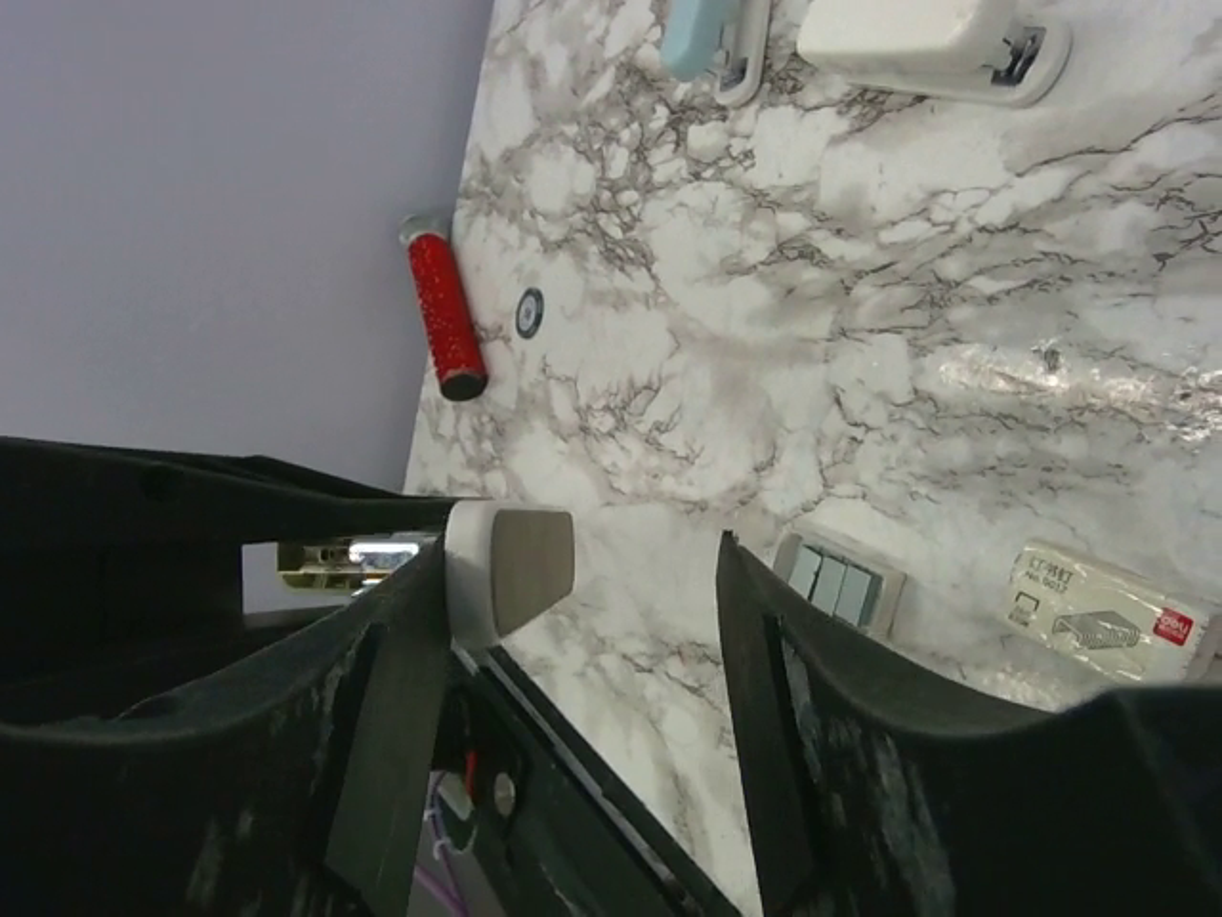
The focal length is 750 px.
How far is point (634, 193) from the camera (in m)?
0.48
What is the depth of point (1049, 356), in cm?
25.8
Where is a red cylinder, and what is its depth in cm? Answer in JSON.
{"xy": [461, 371], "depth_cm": 61.9}
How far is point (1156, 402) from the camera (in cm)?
23.0
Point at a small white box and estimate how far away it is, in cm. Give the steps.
Position in the image: (1075, 602)
Edge pixels: (1093, 667), (1129, 574)
Size in the image = √((1129 - 1093)² + (667 - 574)²) = 100 px
Real size ≈ 3.0 cm
Distance from the camera = focal length × real size / size in the image = 750 × 3.0 / 100 = 22.5 cm
